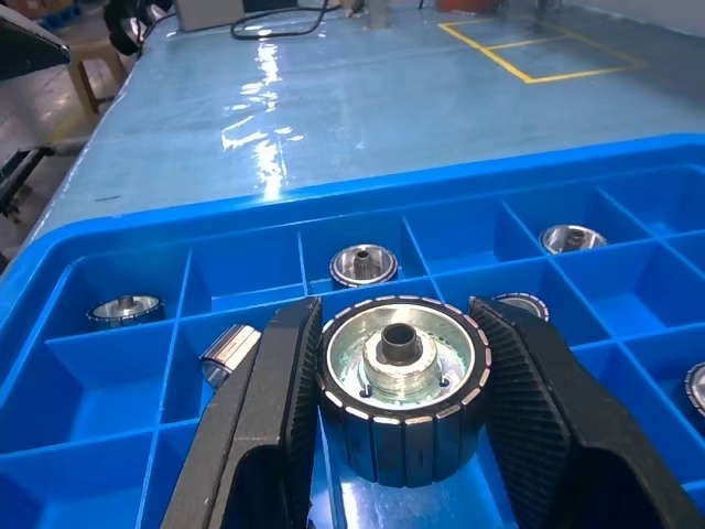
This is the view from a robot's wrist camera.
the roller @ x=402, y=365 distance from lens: 0.077 m
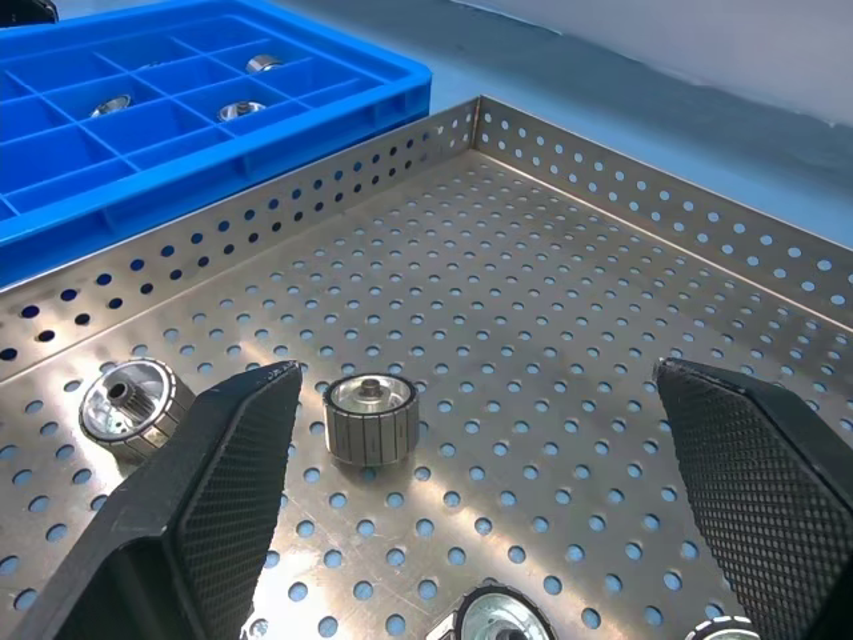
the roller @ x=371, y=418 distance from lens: 0.190 m
